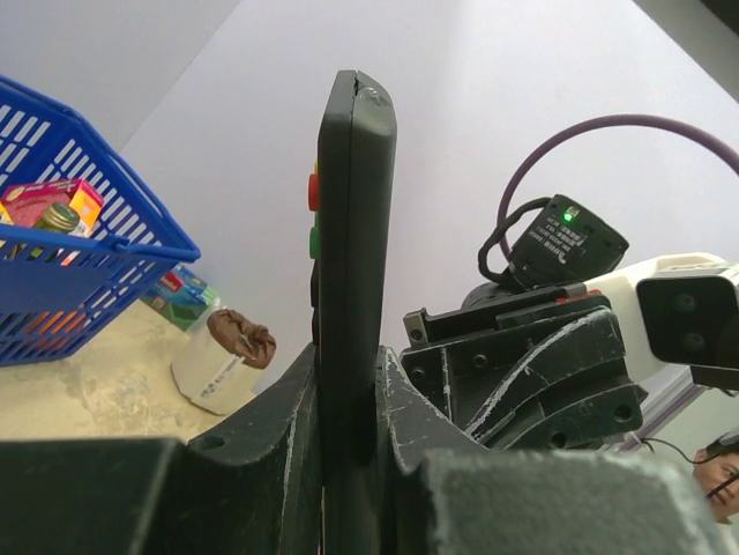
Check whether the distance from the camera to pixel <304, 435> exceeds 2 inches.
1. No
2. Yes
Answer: 2.
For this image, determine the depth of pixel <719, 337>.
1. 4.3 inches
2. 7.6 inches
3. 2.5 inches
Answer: 2.
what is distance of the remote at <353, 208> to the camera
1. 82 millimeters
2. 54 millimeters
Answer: 1.
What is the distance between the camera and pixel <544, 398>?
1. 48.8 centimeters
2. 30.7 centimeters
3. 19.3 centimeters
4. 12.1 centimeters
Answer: 3.
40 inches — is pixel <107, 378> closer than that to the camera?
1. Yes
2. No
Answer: 1.
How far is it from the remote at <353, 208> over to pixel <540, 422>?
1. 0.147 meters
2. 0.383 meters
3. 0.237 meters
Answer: 1.
